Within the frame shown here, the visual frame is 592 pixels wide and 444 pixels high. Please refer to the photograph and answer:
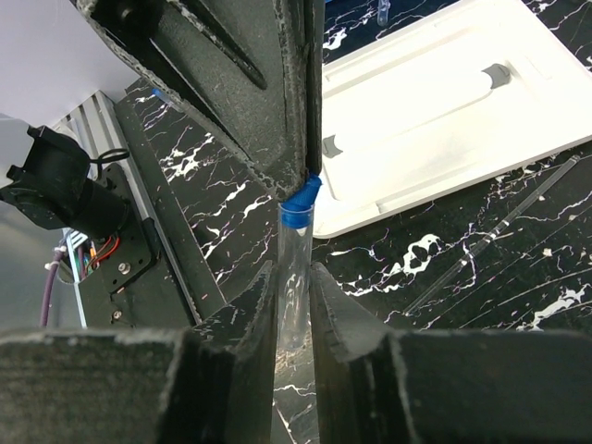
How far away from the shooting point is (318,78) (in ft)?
0.372

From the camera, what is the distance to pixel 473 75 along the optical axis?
374 mm

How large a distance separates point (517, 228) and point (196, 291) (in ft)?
1.054

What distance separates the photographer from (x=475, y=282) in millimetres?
296

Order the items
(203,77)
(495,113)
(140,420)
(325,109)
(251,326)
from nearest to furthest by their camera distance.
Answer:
(140,420)
(251,326)
(203,77)
(495,113)
(325,109)

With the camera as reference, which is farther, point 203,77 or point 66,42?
point 66,42

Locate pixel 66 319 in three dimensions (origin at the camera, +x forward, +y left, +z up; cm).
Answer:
(44.3, 28.9, -11.6)

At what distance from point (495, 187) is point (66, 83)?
0.679 m

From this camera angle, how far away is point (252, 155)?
112 mm

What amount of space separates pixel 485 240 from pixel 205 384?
12.26 inches

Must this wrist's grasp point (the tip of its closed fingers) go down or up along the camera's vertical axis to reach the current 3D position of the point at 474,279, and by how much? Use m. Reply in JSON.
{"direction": "down", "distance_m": 0.025}

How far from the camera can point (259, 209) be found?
0.407 metres

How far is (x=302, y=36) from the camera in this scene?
10.0 cm

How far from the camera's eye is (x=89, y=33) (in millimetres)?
578

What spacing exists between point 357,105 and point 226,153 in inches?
6.83

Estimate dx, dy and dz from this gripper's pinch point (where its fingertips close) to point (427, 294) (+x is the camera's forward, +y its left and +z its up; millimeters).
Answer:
(156, -110, -39)

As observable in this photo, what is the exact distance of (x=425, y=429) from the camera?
29 millimetres

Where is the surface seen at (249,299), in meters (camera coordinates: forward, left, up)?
(0.102, 0.014, -0.021)

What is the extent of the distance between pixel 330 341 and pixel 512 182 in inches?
12.36

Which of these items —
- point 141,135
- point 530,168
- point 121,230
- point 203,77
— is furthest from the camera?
point 141,135

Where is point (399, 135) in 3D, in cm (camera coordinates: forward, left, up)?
(37.6, -10.3, 9.4)

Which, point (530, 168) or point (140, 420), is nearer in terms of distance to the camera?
point (140, 420)

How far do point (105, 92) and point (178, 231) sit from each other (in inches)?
15.05

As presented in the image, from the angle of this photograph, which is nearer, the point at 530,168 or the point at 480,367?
the point at 480,367

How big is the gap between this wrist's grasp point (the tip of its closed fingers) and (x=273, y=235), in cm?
23.9

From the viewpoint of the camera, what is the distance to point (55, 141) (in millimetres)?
364

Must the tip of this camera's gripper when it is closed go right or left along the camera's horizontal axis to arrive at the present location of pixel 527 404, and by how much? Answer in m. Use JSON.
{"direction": "right", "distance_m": 0.021}
